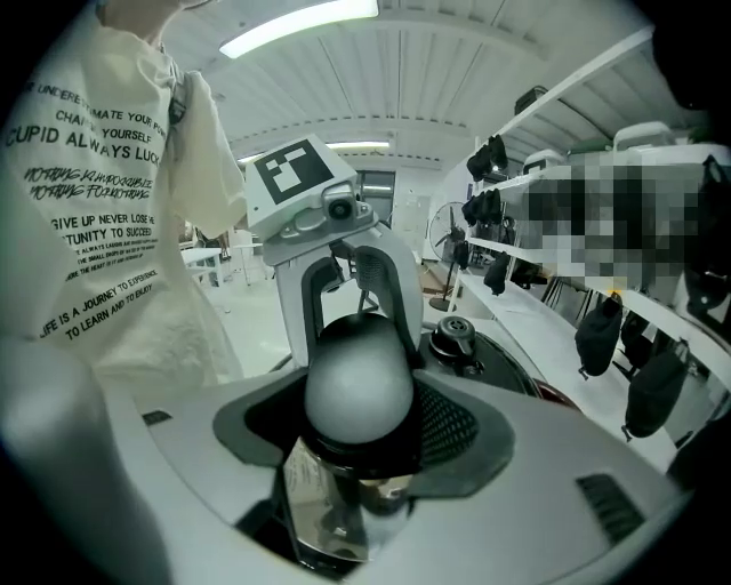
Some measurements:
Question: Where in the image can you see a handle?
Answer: <356, 389>

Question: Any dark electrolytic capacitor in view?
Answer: No.

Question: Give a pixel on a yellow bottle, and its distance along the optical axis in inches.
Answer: No yellow bottle in view.

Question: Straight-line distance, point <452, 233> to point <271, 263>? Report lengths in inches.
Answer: Approximately 92.0 inches.

